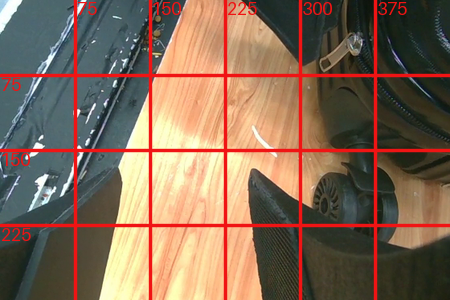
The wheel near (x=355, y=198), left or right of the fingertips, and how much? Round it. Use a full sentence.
With respect to the gripper tips, the lateral displacement of the wheel near (x=355, y=198) is 12 cm right.

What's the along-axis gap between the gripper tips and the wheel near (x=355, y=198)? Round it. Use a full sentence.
Projected onto the approach axis, the distance from the fingertips to the wheel near (x=355, y=198) comes to 4 cm.

